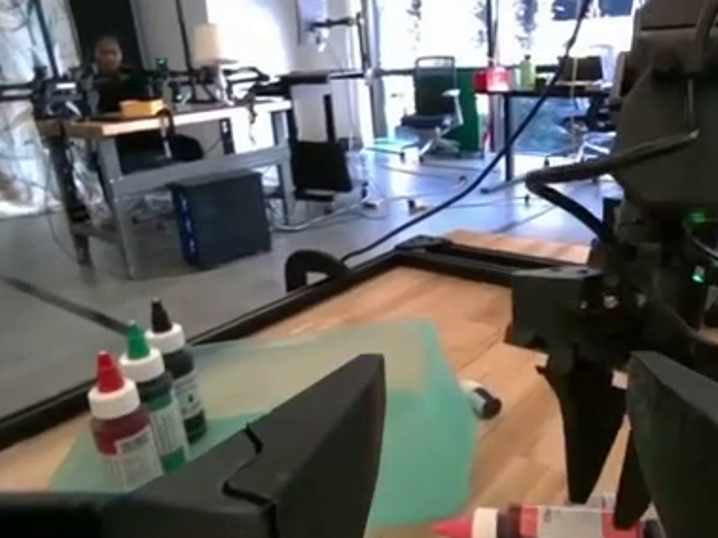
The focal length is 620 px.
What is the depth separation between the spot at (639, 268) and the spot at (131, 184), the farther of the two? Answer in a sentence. The spot at (131, 184) sits deeper in the scene than the spot at (639, 268), by 3.08 m.
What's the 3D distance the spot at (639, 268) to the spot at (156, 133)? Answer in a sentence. Between the spot at (639, 268) and the spot at (156, 133), the distance is 3.63 m.
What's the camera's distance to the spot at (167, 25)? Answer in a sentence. Along the camera's viewing axis, the spot at (167, 25) is 4.21 m out.
